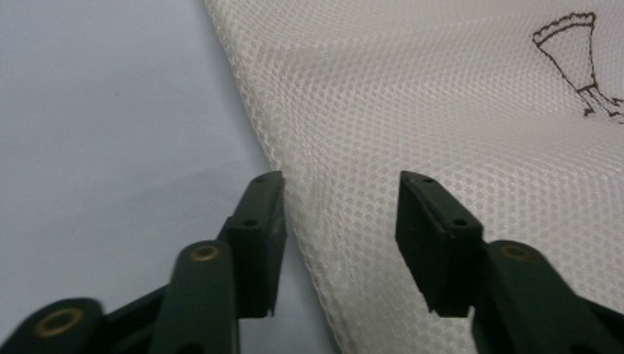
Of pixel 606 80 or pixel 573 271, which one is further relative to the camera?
pixel 606 80

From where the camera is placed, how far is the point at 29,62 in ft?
0.423

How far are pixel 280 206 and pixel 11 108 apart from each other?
0.378ft

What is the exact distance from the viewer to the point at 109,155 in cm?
12.4

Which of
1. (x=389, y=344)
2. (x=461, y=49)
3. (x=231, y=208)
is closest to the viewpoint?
(x=389, y=344)

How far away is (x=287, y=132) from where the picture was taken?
122mm

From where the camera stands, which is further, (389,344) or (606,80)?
(606,80)

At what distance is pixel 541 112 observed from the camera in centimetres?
17.7

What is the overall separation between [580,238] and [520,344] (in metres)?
0.114

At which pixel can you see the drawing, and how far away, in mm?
(579, 64), 197 mm

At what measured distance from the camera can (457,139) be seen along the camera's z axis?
0.484 feet

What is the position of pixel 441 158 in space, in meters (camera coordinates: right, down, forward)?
(0.054, -0.008, 0.137)

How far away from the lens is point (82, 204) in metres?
0.116

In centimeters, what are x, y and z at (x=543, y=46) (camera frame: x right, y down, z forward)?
(13.7, -7.7, 19.4)

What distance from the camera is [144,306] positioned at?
0.204 feet

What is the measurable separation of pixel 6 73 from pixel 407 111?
16.6 centimetres

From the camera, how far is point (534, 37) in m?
0.193

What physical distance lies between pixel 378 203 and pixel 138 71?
113mm
